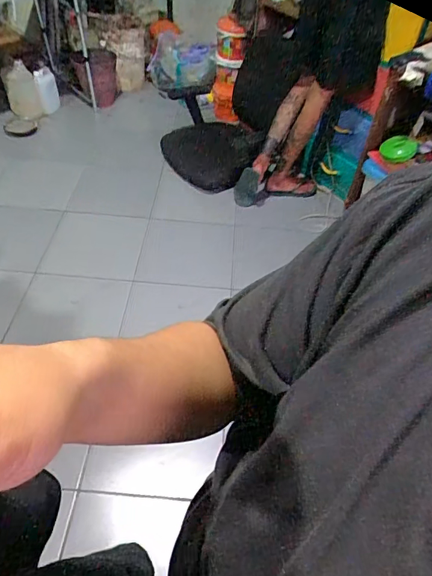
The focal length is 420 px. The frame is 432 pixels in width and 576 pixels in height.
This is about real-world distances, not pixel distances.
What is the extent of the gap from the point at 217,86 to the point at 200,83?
12.5cm

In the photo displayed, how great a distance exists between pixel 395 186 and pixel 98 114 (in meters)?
2.701

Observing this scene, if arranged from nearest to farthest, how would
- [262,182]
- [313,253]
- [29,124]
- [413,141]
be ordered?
[313,253], [413,141], [262,182], [29,124]

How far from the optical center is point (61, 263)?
6.021 feet

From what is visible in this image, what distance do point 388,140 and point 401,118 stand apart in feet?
0.273

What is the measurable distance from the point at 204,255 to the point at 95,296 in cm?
54.6

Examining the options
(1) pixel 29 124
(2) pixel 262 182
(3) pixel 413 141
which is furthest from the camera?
(1) pixel 29 124

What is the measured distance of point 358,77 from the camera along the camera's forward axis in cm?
164.5

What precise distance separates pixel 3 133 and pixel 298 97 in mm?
1609

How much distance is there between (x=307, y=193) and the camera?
6.671 feet

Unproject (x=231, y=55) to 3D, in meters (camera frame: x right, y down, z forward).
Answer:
(0.078, -1.189, 2.172)

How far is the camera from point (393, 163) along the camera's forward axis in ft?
5.093

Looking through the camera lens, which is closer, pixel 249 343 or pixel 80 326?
pixel 249 343

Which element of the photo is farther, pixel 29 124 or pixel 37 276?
pixel 29 124

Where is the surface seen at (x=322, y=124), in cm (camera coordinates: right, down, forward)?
(43.3, -66.8, 173.1)

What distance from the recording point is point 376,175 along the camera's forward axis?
1.610 metres

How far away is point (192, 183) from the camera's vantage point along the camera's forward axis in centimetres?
208.6

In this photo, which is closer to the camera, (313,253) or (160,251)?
(313,253)

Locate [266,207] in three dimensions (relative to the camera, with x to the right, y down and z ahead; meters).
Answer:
(0.238, -0.377, 1.991)

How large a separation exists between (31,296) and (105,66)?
147.9cm

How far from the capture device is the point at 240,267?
195.1cm

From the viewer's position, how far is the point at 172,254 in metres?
1.980

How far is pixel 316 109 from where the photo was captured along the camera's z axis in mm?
1684
